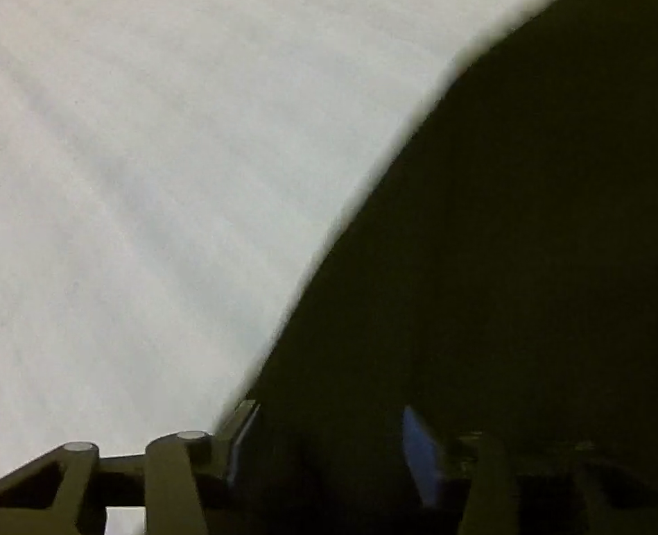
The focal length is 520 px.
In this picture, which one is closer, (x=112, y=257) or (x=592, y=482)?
(x=592, y=482)

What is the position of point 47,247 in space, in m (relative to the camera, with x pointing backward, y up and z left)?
(-0.313, 0.016, 0.189)

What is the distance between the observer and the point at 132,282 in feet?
0.90

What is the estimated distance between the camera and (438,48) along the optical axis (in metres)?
0.27

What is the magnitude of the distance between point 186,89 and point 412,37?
5.87 inches

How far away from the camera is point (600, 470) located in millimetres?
80

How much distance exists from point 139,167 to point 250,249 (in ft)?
0.36

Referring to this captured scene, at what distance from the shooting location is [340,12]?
0.30 m

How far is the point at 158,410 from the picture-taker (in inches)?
9.45

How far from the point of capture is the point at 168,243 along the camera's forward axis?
0.28m

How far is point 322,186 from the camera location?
0.26 meters

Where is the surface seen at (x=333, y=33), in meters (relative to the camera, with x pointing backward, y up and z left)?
(-0.297, 0.144, -0.002)

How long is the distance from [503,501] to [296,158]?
220mm

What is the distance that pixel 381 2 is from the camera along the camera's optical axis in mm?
297

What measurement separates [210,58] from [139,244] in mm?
138

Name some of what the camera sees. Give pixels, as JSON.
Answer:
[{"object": "black garment", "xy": [589, 206]}]

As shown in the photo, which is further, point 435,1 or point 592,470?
point 435,1
